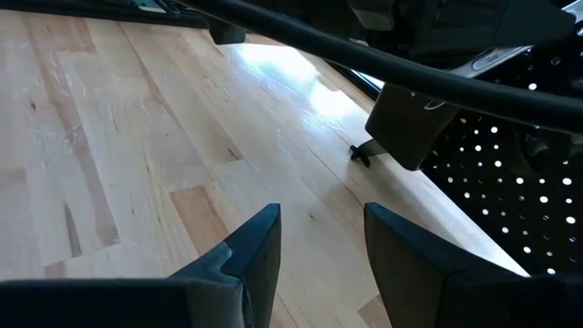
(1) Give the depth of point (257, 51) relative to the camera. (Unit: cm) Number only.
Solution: 54.5
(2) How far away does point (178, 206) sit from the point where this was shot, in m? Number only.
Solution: 0.244
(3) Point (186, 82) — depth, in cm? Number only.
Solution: 38.8
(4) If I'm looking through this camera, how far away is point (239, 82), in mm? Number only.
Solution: 435
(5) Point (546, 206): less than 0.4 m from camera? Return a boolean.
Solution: true
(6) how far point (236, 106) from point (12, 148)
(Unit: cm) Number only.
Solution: 22.2
